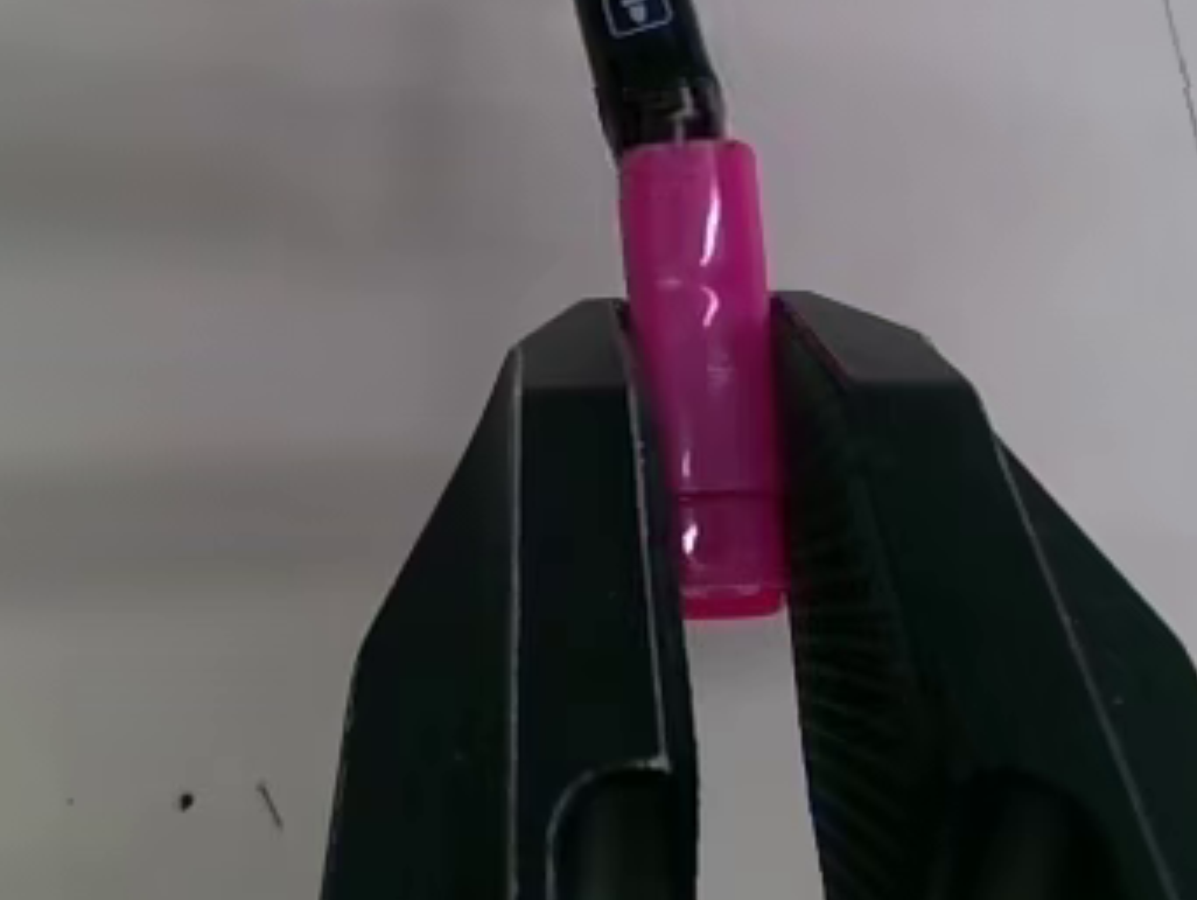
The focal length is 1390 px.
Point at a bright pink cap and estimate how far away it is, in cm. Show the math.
Location: (694, 253)
Opposite edges: (684, 146), (727, 613)
Size in pixels = sqrt((727 - 684)^2 + (613 - 146)^2) = 469 px
Real size ≈ 3.3 cm
Depth = focal length * real size / size in pixels = 1390 * 3.3 / 469 = 9.8 cm
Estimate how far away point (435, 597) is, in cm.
6.7
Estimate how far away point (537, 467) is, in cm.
7.3
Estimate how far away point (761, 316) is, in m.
0.096
